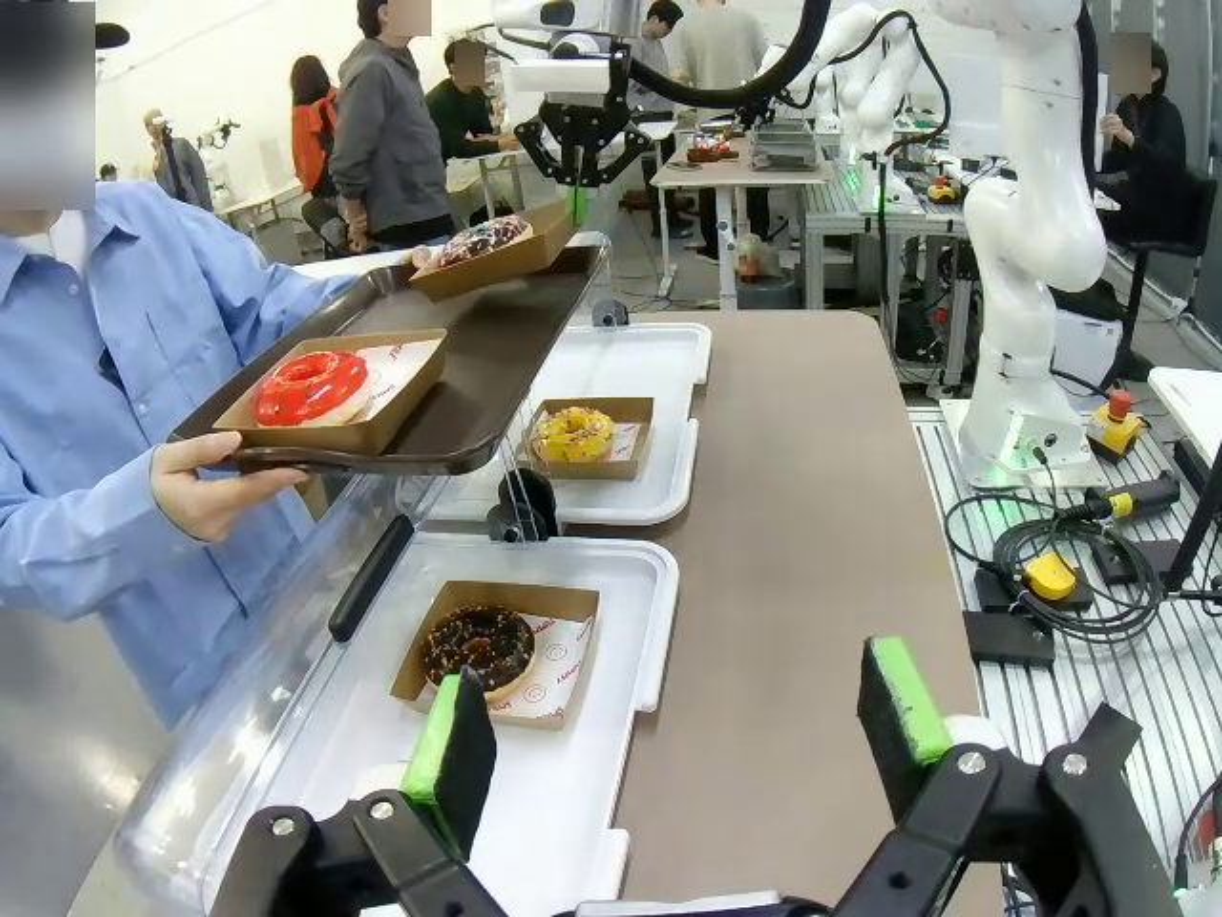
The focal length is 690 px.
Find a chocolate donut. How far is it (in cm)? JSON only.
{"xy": [485, 639], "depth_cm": 54.0}
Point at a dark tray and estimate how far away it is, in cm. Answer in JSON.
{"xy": [506, 325], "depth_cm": 57.8}
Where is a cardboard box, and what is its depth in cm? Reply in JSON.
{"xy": [527, 256], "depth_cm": 60.2}
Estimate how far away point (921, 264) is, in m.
2.762
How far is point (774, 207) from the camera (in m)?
2.935
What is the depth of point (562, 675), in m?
0.530
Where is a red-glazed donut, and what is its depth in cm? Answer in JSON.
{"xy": [308, 392], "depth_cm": 45.1}
